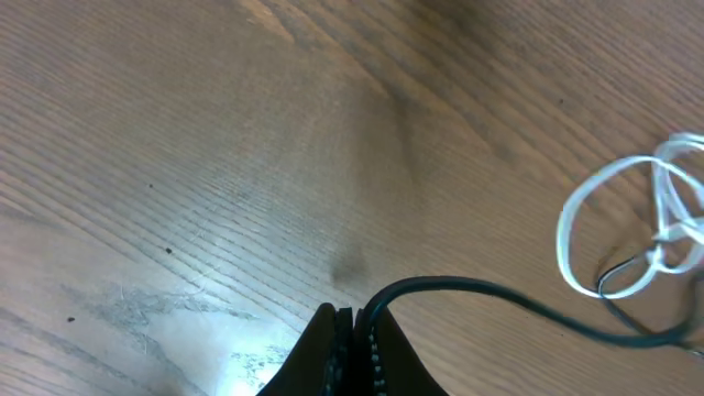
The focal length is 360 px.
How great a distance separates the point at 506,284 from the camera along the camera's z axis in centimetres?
27.0

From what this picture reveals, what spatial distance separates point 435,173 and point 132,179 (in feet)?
0.68

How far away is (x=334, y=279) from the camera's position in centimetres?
25.5

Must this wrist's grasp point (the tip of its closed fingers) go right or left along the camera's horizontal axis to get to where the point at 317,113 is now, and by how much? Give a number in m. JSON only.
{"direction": "left", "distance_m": 0.025}

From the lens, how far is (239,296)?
248mm

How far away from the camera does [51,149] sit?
22.8cm

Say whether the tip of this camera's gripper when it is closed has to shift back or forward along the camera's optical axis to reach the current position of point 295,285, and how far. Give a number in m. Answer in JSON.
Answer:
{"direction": "forward", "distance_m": 0.157}

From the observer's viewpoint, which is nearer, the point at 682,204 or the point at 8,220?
the point at 8,220

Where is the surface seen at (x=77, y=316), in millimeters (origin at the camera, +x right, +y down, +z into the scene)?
(-187, 79, 238)

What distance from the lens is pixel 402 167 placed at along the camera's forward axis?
0.25 m

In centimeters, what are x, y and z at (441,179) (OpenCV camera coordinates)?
(6.3, -1.4, 25.8)

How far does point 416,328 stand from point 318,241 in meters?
0.10

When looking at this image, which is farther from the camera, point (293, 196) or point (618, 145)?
point (618, 145)

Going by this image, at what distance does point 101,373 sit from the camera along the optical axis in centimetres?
24.2

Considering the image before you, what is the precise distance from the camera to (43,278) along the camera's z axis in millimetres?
234

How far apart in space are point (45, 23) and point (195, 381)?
0.833 ft

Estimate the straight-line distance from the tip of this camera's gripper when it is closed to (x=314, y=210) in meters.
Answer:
0.16

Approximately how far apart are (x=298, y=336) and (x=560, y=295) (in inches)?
7.96

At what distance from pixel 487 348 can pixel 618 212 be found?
0.480 feet

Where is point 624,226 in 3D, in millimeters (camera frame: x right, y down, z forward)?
(211, 21, 277)

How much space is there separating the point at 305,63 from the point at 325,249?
128 mm

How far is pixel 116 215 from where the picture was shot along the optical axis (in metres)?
0.24

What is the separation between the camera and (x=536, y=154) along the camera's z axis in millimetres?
264

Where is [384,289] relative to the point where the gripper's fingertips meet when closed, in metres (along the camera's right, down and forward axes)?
(0.023, 0.032, 0.164)
